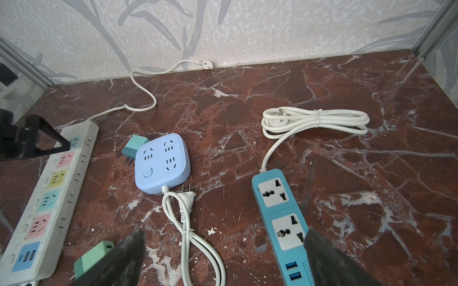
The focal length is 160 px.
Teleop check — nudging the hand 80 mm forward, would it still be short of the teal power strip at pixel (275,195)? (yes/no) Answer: Yes
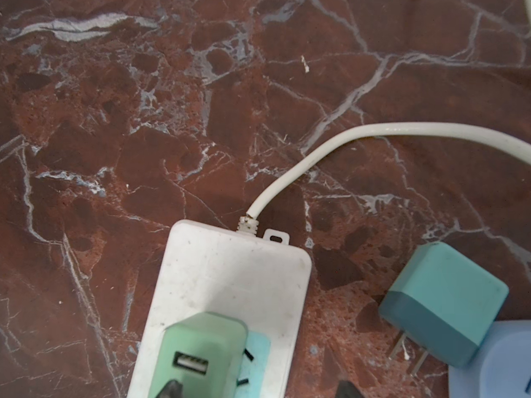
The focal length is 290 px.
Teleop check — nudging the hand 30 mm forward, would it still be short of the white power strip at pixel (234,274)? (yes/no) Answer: Yes
